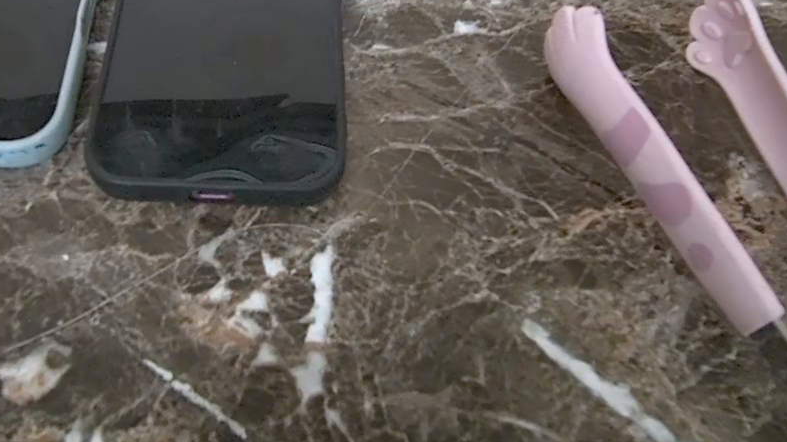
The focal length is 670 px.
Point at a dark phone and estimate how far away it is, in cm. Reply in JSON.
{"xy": [219, 107], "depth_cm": 20.1}
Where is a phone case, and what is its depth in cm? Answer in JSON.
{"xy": [306, 190], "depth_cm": 18.7}
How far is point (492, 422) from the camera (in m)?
0.159
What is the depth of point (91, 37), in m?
0.224
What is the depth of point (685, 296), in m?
0.179
